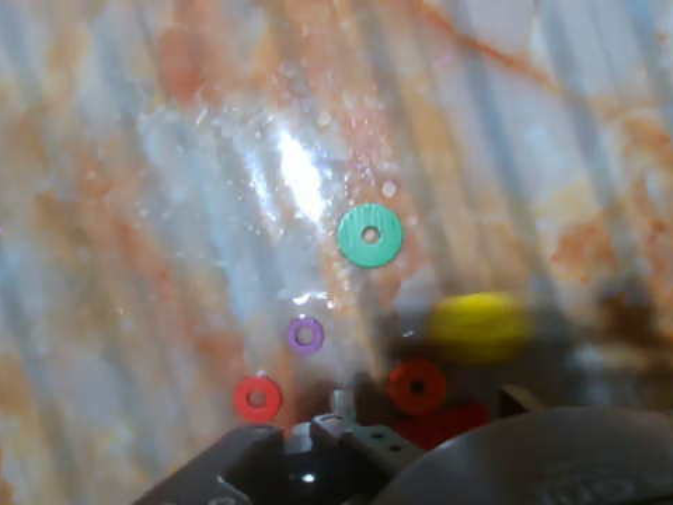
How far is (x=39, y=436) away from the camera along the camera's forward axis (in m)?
0.338

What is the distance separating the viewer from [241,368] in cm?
33.7

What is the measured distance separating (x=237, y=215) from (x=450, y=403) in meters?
0.151

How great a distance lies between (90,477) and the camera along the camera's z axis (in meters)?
0.338

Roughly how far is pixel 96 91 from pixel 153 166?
0.164 feet

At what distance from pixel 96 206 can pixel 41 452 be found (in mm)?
135

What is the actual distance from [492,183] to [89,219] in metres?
0.215

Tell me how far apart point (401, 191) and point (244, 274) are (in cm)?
9.4

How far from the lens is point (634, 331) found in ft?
1.104

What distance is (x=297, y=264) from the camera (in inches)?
13.24

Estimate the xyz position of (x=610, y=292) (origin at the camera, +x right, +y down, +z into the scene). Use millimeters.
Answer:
(143, 21, 336)

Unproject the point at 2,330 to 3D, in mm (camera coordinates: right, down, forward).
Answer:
(-180, 42, 337)

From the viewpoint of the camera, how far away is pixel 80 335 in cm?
33.7

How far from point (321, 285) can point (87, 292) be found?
126 mm

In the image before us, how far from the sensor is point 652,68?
0.334 m

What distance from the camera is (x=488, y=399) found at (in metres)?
0.337

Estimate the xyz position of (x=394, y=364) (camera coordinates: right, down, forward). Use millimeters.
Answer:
(31, 59, 337)

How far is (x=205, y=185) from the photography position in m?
0.336
